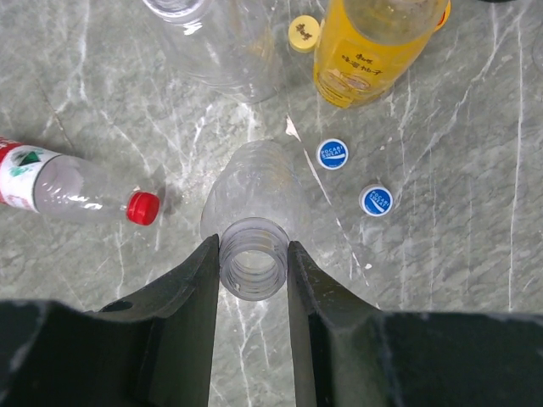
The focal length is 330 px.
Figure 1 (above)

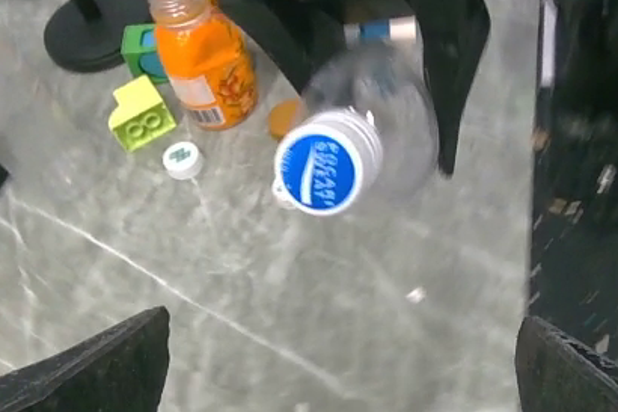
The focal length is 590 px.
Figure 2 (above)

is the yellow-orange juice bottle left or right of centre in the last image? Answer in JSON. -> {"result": "left"}
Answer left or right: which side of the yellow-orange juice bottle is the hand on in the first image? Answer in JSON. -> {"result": "left"}
